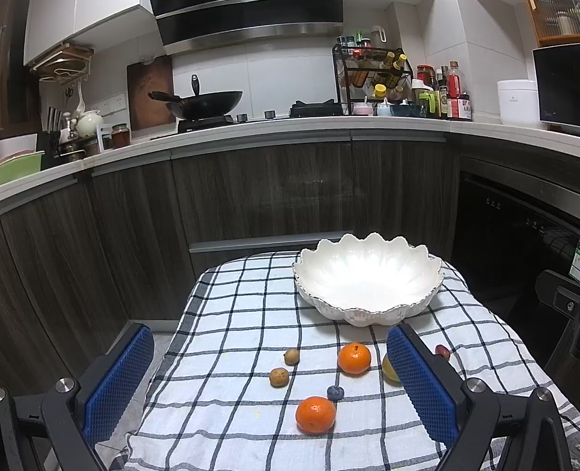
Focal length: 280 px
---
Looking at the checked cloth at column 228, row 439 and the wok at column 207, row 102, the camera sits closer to the checked cloth.
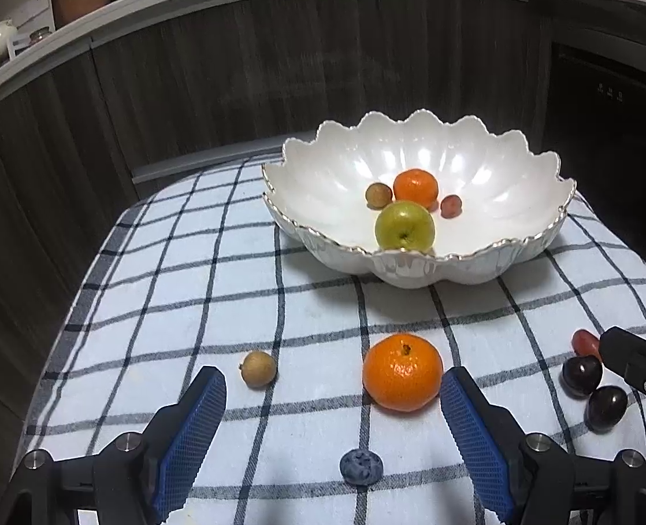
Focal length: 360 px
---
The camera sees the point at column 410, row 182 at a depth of 328 millimeters.
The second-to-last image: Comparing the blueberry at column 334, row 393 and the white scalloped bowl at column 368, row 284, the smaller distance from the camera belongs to the blueberry.
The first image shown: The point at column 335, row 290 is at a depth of 550 millimeters.
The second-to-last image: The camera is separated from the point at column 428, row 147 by 865 millimeters.
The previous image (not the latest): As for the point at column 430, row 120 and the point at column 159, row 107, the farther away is the point at column 159, row 107.
